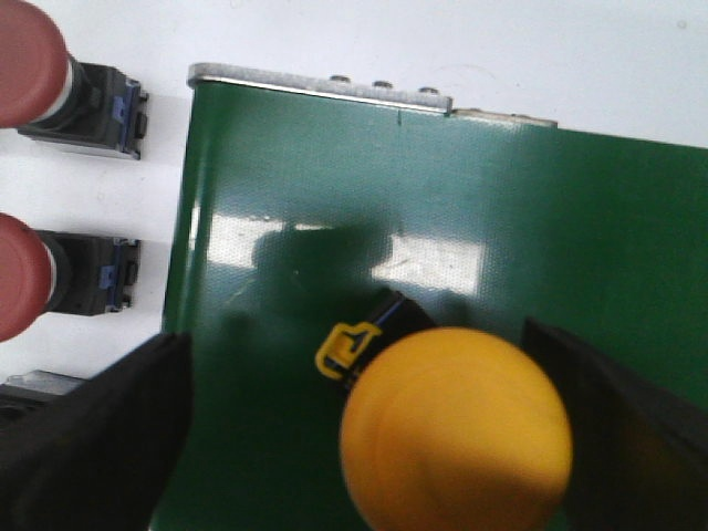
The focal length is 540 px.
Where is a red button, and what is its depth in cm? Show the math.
Location: (25, 266)
Opposite edges: (25, 226), (25, 328)
Span in pixels = 328 - 226 = 102 px
Physical span ≈ 2.9 cm
Distance = focal length · physical span / span in pixels = 540 · 2.9 / 102 = 15.4 cm
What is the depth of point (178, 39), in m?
0.230
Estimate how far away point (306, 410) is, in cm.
15.9
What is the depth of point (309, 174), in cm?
16.1
